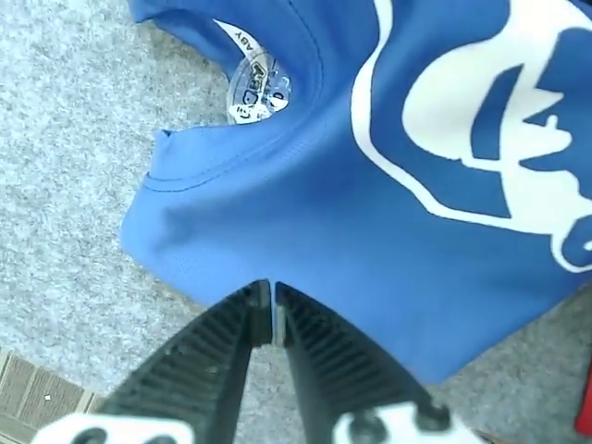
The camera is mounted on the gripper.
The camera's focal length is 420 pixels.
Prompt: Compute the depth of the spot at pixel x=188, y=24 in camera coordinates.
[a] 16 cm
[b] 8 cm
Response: a

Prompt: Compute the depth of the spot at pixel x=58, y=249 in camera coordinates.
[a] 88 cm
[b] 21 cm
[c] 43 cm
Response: b

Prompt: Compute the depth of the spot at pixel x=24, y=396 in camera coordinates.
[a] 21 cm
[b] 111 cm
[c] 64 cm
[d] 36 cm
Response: b

